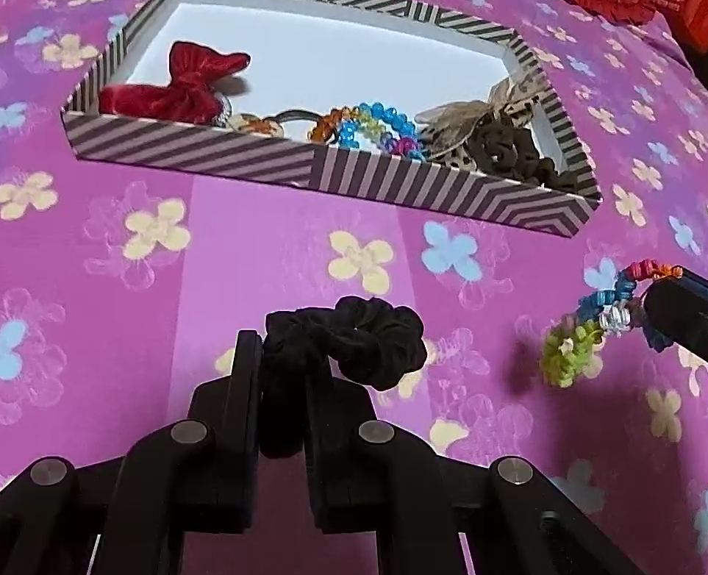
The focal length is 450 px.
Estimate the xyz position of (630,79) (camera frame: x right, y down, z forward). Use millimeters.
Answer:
(387, -259, 481)

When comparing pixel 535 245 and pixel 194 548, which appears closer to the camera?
pixel 194 548

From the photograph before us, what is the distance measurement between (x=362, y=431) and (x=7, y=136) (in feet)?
0.982

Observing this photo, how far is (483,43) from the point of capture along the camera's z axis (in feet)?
1.241

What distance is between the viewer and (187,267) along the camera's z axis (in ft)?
0.689

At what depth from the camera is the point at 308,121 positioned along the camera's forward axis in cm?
27.9

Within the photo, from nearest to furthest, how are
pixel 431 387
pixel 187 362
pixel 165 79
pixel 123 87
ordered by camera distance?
pixel 187 362, pixel 431 387, pixel 123 87, pixel 165 79

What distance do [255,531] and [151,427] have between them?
6.1cm

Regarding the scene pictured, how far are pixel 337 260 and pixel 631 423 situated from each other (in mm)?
195

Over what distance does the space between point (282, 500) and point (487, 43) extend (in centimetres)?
41.2

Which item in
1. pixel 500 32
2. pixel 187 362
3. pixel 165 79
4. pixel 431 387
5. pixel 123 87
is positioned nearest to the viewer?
pixel 187 362

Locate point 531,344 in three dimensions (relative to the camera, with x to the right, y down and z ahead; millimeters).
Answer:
(97, 32, 231)

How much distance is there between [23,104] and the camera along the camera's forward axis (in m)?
0.243

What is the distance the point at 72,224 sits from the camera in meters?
0.206

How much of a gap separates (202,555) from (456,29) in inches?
17.24

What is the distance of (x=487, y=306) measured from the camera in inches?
9.31

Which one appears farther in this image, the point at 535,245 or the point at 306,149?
the point at 535,245

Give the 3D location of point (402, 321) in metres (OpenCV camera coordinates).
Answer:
(0.014, 0.010, 0.131)

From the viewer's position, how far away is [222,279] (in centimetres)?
21.1

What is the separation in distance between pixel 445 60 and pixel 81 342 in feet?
1.179

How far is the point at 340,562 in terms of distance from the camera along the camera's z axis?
6.22 inches

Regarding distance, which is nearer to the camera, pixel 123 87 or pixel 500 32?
pixel 123 87

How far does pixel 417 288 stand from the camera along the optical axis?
0.233 m
